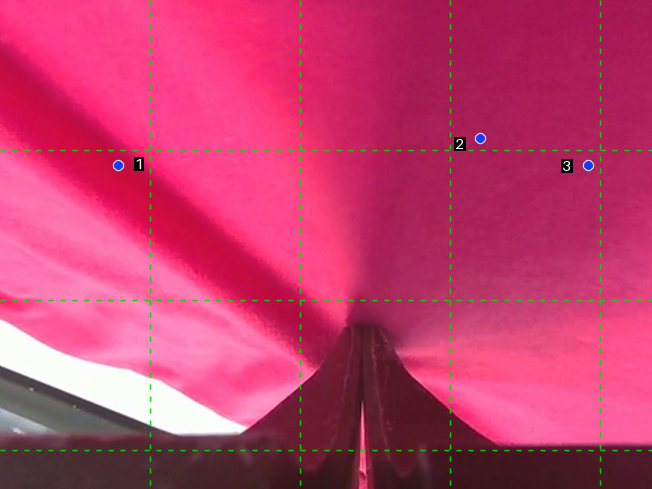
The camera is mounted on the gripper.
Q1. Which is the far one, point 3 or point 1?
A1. Point 1.

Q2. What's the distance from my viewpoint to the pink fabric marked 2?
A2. About 9.4 centimeters.

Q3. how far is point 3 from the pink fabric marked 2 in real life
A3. About 1.9 centimeters.

